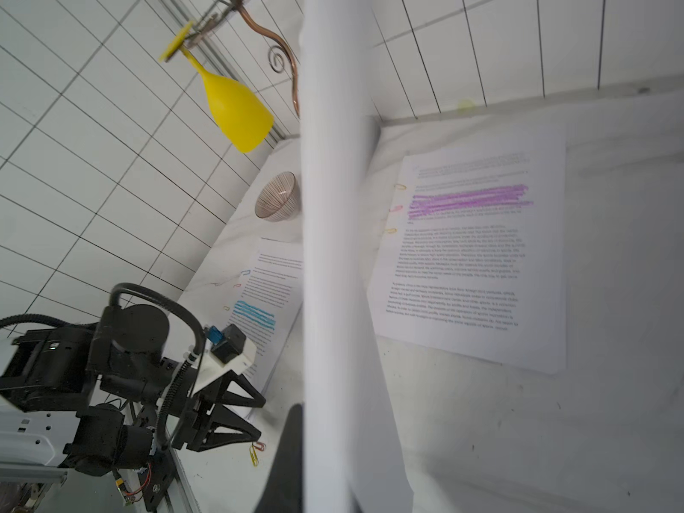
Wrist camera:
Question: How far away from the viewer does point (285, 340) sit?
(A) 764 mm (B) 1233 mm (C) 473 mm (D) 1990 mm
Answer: C

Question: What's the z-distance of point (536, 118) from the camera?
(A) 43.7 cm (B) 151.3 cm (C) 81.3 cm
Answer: A

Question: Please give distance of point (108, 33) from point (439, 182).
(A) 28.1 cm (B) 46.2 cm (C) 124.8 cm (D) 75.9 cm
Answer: D

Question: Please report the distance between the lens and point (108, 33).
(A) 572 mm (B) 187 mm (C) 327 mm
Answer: A

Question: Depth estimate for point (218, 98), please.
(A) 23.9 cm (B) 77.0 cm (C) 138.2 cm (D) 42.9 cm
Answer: D

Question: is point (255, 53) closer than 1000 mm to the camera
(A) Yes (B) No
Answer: A

